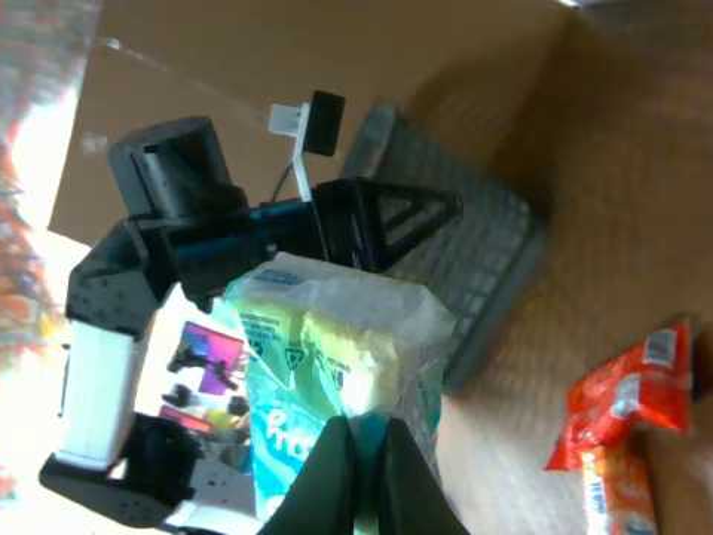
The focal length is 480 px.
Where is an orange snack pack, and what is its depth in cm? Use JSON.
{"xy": [617, 495], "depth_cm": 39.0}
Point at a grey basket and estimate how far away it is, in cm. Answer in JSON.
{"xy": [476, 260], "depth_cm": 67.9}
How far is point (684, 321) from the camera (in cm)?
42.5
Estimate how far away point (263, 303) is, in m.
0.107
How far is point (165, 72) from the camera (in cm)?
95.7
